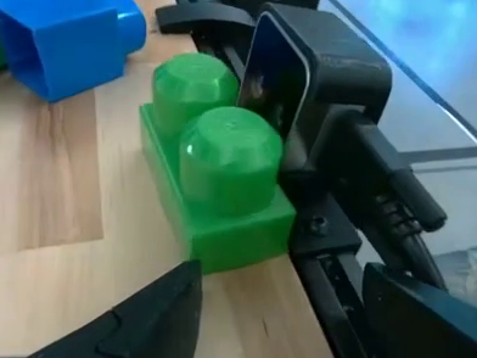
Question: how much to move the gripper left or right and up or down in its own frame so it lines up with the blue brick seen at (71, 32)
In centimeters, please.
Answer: 8.0 centimeters to the left; 6.9 centimeters up.

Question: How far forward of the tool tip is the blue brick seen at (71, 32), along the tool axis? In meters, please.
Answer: 0.068 meters forward.

